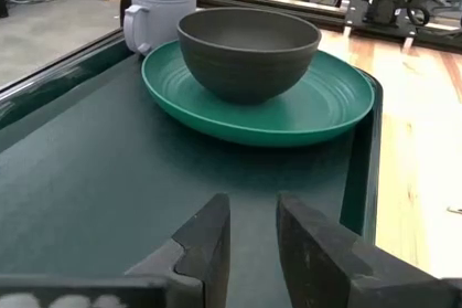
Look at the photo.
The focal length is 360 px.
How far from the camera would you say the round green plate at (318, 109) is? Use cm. 40.1
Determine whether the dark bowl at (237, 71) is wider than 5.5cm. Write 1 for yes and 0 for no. 1
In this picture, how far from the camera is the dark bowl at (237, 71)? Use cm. 32.5
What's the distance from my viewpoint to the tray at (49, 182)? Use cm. 28.3
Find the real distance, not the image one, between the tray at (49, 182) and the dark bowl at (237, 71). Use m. 0.185
